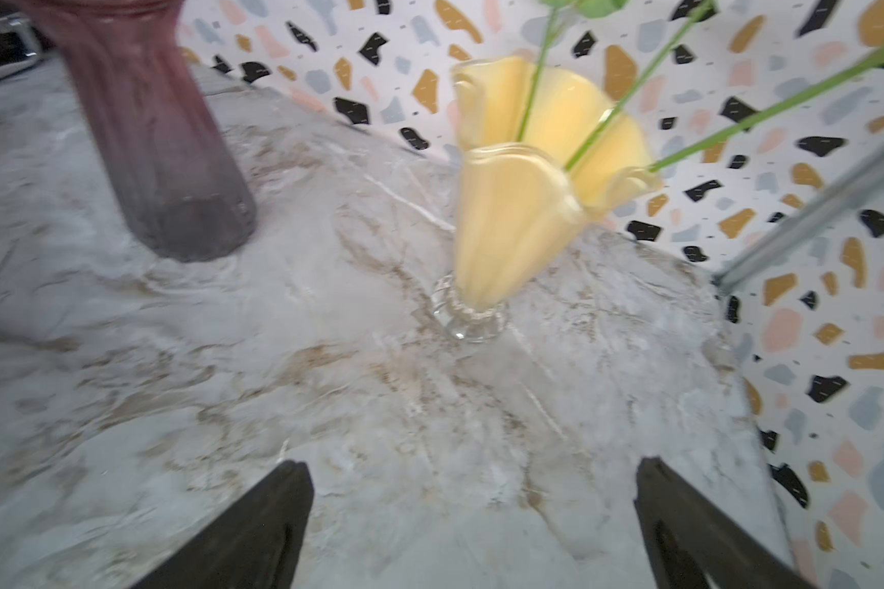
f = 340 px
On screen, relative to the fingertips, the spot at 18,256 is higher.
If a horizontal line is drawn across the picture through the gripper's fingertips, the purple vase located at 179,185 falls above it.
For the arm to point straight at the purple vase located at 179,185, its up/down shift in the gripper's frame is 2.7cm up.
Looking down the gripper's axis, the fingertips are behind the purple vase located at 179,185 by 21.9cm.
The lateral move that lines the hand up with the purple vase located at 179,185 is 24.3cm to the left.
